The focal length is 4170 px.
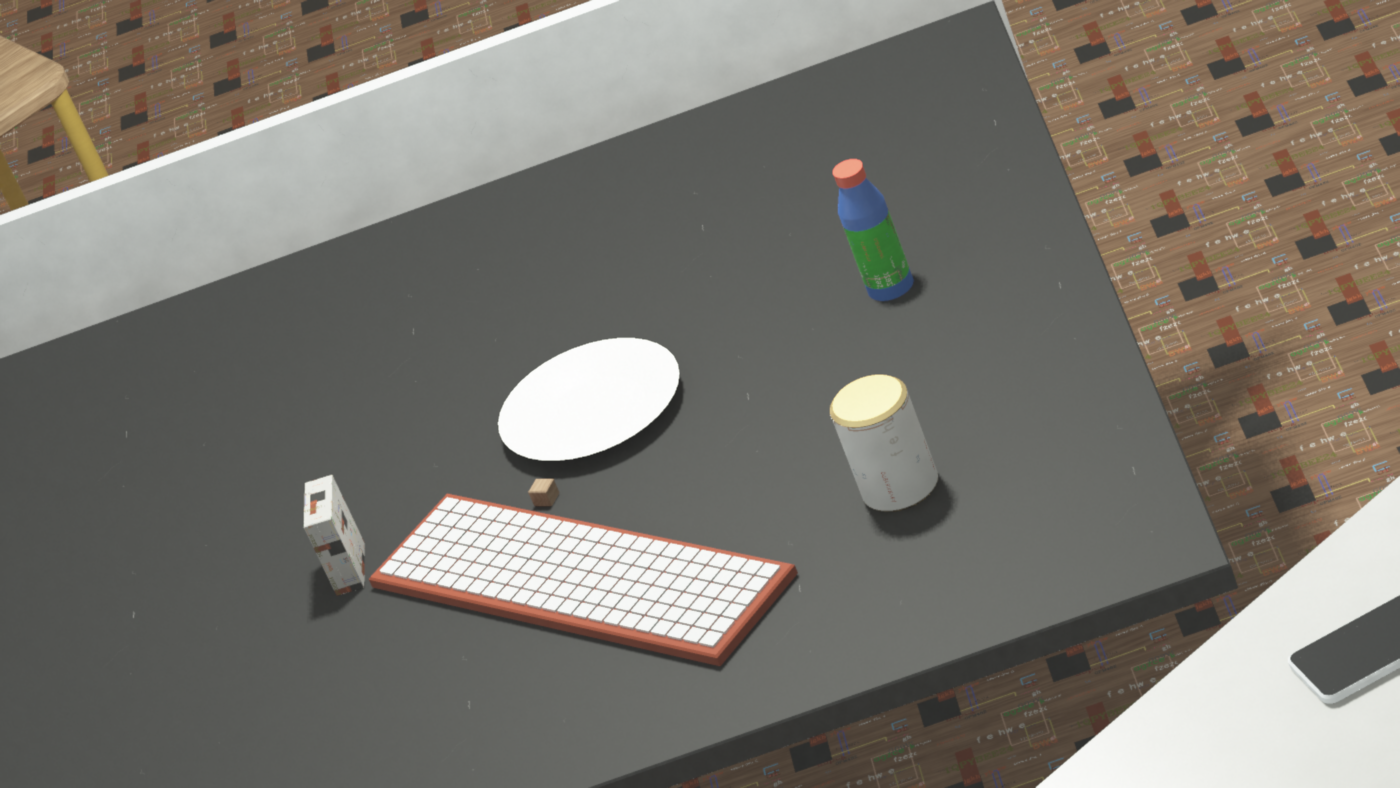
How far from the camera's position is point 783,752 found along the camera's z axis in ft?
16.001

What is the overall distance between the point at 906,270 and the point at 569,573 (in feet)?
1.600

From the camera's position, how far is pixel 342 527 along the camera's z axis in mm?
4021

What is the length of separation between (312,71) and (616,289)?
2337mm

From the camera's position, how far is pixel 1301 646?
329.1 centimetres

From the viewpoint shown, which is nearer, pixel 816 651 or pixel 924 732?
pixel 816 651

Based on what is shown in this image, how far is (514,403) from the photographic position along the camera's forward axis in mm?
4173

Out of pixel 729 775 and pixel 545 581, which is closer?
pixel 545 581

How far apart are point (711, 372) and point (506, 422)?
0.210 metres

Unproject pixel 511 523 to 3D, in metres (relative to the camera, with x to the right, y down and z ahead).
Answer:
(-0.182, 0.125, 4.013)

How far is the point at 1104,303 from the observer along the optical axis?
4.015 meters

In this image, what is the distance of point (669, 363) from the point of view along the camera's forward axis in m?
4.139

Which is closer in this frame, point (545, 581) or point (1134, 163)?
point (545, 581)

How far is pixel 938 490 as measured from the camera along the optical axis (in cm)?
386.6

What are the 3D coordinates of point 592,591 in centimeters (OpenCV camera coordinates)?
(-10.0, 18.4, 388.5)

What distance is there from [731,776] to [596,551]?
39.22 inches

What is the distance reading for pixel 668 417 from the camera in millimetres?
4099

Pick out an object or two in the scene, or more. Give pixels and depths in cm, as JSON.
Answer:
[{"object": "can", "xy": [884, 443], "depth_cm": 381.0}, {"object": "box", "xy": [334, 535], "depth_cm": 399.8}]
